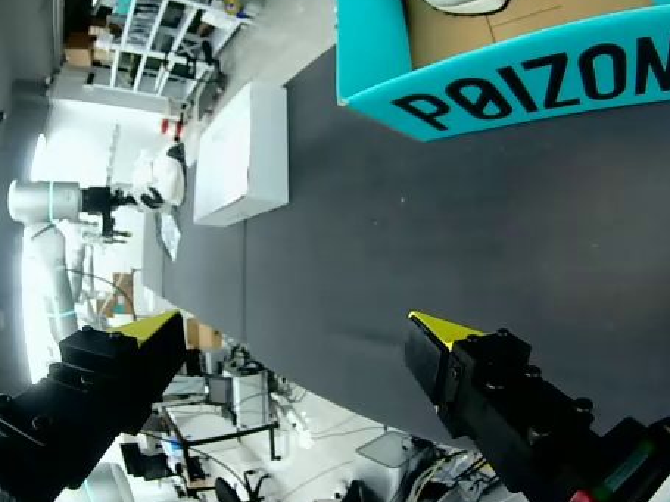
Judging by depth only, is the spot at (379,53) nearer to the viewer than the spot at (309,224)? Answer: yes
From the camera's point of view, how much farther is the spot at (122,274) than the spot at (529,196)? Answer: approx. 325.7 cm
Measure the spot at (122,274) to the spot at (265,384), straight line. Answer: approx. 287.9 cm
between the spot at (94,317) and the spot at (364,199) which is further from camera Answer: the spot at (94,317)
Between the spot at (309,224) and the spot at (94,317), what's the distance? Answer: approx. 140.4 cm
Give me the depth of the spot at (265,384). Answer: approx. 205.6 cm
